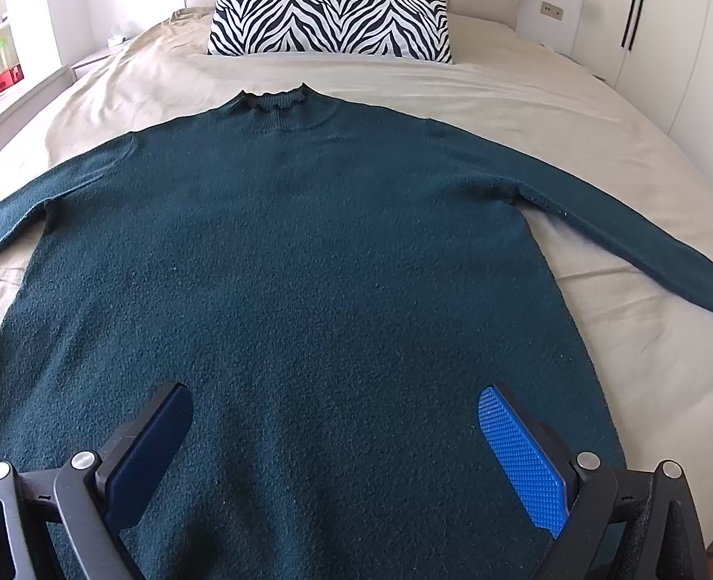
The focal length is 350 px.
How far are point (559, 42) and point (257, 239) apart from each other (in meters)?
2.407

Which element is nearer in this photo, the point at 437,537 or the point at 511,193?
the point at 437,537

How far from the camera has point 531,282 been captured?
10.07 inches

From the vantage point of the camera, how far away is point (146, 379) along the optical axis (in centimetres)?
17.9

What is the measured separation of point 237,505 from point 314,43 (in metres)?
0.780

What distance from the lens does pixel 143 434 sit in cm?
8.2

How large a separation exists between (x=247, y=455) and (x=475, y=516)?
12.7cm

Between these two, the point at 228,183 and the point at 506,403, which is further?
the point at 228,183

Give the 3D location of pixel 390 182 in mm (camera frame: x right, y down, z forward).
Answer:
(32, -98, 310)

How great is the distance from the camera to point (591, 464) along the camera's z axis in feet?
0.213

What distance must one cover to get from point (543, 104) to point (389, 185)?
0.468 m

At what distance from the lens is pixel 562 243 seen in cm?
29.5

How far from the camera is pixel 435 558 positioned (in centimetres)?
13.7

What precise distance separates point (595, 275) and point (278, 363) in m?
0.286

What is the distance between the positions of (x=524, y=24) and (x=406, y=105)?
1.877m

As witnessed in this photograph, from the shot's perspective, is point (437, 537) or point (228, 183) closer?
point (437, 537)

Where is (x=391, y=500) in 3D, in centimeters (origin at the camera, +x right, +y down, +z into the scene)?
(2.0, 10.8, 15.7)

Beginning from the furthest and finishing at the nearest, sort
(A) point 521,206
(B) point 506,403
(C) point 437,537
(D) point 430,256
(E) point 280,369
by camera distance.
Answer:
(A) point 521,206
(D) point 430,256
(E) point 280,369
(C) point 437,537
(B) point 506,403

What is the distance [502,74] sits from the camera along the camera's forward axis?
2.090 feet

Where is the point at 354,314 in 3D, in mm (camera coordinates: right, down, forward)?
(-1, 15, 224)

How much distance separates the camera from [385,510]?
0.153 metres

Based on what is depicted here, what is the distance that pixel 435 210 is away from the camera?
292 mm

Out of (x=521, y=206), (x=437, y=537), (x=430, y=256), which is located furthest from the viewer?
(x=521, y=206)
